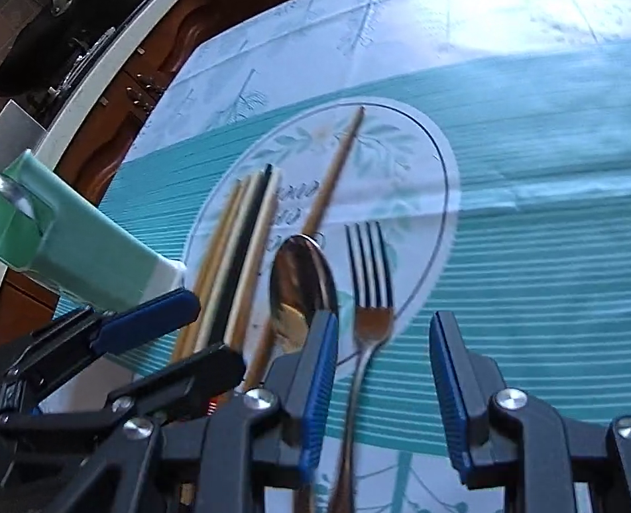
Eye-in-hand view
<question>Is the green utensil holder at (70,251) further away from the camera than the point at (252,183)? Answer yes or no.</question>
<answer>no</answer>
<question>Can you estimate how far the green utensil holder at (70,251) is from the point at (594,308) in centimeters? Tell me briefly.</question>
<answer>Roughly 25 cm in a straight line.</answer>
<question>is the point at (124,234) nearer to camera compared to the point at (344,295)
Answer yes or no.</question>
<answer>no</answer>
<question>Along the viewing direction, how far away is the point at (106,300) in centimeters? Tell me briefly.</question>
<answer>Its depth is about 22 cm.</answer>
